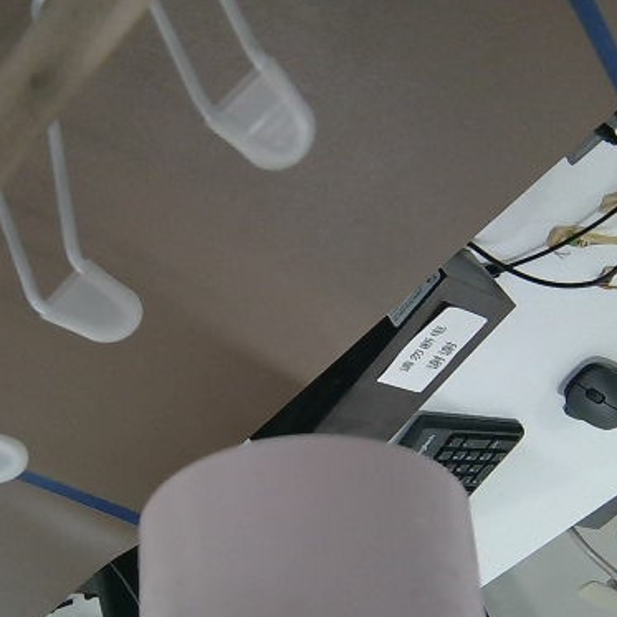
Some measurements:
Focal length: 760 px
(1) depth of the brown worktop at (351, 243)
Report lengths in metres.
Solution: approx. 0.427 metres
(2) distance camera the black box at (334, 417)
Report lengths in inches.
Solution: approx. 23.4 inches
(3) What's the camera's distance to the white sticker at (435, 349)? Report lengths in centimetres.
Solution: approx. 57.3 centimetres
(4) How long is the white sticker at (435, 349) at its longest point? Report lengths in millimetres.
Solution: approx. 78 millimetres
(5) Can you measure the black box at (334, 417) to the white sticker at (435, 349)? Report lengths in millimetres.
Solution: approx. 92 millimetres
